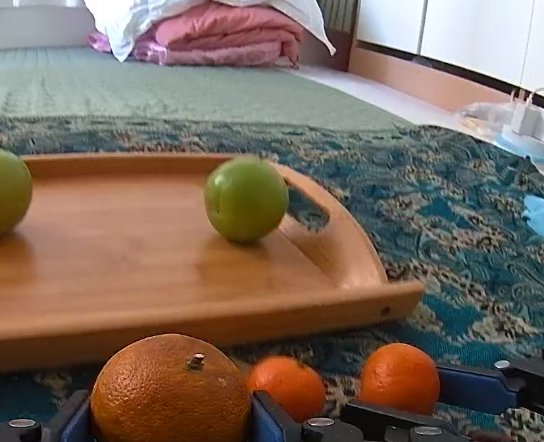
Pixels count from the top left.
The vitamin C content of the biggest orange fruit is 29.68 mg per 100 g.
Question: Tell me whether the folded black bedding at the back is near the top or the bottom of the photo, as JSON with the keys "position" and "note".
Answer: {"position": "top", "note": "The folded bedding is pink, not black."}

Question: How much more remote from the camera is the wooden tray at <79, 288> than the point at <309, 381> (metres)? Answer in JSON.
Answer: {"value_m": 0.054}

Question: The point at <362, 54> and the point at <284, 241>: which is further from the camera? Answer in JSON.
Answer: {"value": "point at <362, 54>"}

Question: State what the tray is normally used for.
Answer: Carrying or serving food and drinks

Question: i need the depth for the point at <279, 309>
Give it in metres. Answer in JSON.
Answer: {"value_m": 0.252}

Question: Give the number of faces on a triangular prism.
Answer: Five faces

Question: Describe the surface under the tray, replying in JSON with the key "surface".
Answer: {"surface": "dark teal cloth with a beige floral or paisley pattern"}

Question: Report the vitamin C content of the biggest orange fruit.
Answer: 29.68 mg per 100 g

